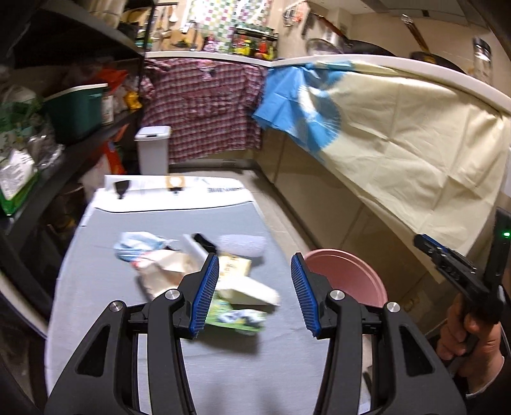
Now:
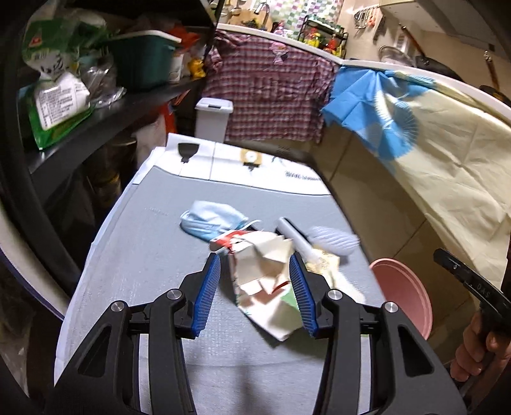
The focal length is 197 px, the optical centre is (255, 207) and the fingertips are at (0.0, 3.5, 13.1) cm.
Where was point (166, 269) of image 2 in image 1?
[109, 289]
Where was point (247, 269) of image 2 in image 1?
[156, 281]
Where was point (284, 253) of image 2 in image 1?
[180, 264]
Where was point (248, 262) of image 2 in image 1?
[155, 276]
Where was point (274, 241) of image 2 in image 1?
[171, 256]
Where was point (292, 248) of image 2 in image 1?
[186, 259]
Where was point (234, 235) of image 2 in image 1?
[143, 255]
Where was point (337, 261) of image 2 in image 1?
[247, 263]
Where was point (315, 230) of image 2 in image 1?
[223, 239]
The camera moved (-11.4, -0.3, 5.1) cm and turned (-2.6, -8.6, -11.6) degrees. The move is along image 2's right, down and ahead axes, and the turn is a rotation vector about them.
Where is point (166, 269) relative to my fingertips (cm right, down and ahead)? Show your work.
In image 1: (109, 289)
Lens distortion: too large to triangulate
Estimated depth ≈ 23.0 cm
Right of the camera ≈ -11.7 cm
Down from the camera ≈ 8.1 cm
Offset = (right, down, depth) − fingertips = (-11.7, 8.1, 23.0) − (0.0, 3.5, 13.1) = (-11.7, 4.6, 9.9) cm
If I closed now, would that point be between the fingertips? no
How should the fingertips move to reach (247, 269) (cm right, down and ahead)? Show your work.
In image 1: (156, 281)
Lens distortion: too large to triangulate
Estimated depth ≈ 21.5 cm
Right of the camera ≈ -0.9 cm
Down from the camera ≈ 7.0 cm
Offset = (right, down, depth) − fingertips = (-0.9, 7.0, 21.5) − (0.0, 3.5, 13.1) = (-0.9, 3.5, 8.4) cm
If I closed now, would that point be between the fingertips? no
